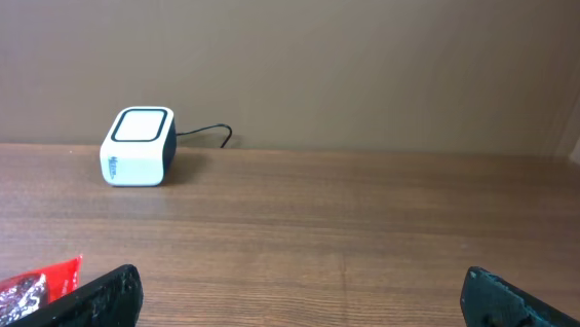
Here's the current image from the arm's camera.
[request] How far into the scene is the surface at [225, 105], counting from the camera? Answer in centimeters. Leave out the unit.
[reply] 60.4
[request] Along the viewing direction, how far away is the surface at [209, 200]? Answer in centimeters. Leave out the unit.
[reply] 47.0
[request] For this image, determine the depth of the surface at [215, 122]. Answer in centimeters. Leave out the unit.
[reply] 62.0
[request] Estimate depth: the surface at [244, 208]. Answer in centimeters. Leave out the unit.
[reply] 45.6
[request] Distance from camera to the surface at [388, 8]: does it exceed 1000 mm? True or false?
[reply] False
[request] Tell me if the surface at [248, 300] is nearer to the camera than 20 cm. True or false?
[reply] False
